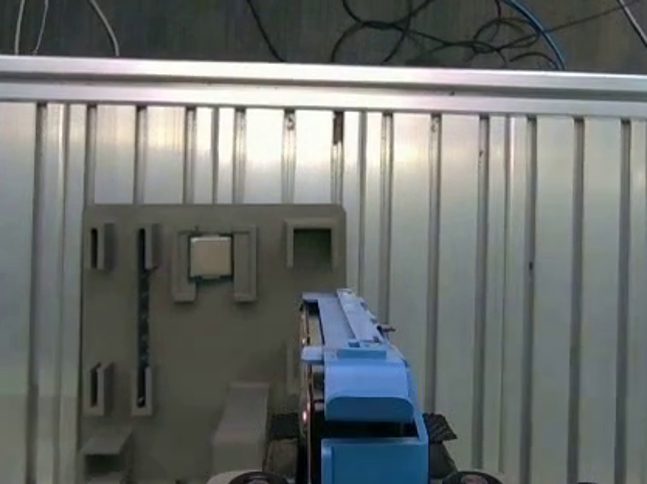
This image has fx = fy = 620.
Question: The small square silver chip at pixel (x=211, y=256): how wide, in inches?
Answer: 1.3 in

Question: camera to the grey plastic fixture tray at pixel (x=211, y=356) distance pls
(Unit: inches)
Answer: 19.1 in

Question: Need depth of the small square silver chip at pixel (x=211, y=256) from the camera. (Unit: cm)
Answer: 47.9 cm

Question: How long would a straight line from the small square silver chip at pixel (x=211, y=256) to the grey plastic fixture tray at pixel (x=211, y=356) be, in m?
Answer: 0.079 m

